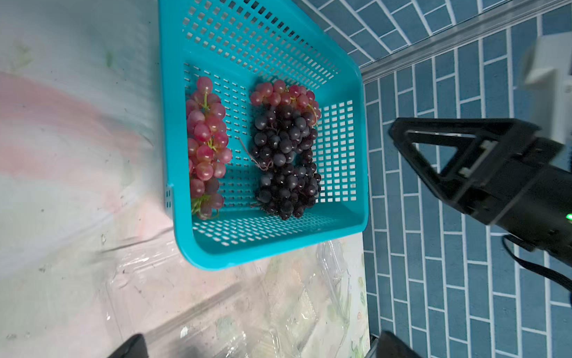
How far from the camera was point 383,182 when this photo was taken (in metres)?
0.701

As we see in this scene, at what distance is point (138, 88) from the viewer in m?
0.243

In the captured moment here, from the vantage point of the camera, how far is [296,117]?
1.221 feet

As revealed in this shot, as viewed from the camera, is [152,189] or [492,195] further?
[152,189]

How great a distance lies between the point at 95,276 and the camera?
0.193m

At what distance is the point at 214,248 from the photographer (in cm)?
18.9

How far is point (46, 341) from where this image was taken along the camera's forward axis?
6.34 inches

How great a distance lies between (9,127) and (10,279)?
0.111 metres

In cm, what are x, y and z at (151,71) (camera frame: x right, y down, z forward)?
(-15.1, -11.1, 25.7)

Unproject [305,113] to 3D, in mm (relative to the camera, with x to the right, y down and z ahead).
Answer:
(27, -92, 378)

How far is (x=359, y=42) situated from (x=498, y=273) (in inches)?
22.50

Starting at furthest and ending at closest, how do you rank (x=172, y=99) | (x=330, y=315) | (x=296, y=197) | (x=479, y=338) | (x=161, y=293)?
(x=479, y=338) → (x=330, y=315) → (x=296, y=197) → (x=161, y=293) → (x=172, y=99)

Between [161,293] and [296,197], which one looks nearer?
[161,293]

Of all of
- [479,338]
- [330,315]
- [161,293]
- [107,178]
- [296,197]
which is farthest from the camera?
[479,338]

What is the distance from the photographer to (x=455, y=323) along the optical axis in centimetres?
59.7

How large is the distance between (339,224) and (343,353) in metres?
0.365

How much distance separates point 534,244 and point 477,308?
1.774 feet

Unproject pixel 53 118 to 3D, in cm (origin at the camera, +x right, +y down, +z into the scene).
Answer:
(-20.1, -4.9, 18.6)

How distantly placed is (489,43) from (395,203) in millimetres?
371

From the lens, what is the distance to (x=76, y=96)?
0.201 metres

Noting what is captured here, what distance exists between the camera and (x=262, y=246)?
21.9 centimetres

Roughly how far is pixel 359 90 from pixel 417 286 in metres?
0.517

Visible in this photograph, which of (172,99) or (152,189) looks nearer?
(172,99)
